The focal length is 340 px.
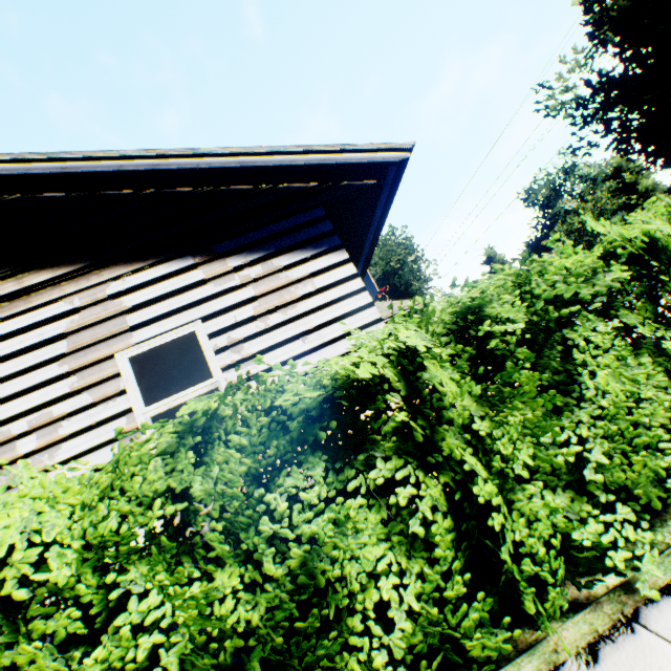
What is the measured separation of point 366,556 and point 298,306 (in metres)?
2.95

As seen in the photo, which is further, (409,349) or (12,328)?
(12,328)

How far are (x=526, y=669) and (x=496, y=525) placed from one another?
793 millimetres

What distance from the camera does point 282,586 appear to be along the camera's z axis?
1.90 meters

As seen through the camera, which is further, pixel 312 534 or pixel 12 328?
pixel 12 328

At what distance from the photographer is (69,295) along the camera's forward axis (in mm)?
4102

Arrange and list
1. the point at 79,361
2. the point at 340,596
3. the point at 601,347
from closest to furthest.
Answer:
the point at 340,596 → the point at 601,347 → the point at 79,361

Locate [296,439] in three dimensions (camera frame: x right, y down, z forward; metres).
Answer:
(-0.26, 0.69, 2.23)

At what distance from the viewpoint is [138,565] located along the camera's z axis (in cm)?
202

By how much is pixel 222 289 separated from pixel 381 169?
2736mm

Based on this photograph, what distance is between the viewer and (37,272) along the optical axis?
414cm

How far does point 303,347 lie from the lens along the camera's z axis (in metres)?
4.16

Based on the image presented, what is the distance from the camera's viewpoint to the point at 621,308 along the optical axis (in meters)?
2.79

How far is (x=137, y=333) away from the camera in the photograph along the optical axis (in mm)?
4047

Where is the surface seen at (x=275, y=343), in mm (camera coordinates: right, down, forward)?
(-746, 97, 4152)

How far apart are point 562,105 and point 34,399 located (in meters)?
7.83

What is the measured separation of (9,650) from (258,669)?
4.36 feet

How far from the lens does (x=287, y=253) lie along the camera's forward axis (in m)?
4.49

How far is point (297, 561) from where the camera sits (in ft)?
6.23

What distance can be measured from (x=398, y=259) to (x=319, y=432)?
2678 cm

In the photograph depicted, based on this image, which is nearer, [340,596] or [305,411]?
[340,596]

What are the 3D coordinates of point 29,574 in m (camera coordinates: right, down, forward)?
(-1.63, 1.27, 1.79)

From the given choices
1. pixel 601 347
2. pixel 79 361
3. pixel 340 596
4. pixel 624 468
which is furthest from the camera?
pixel 79 361
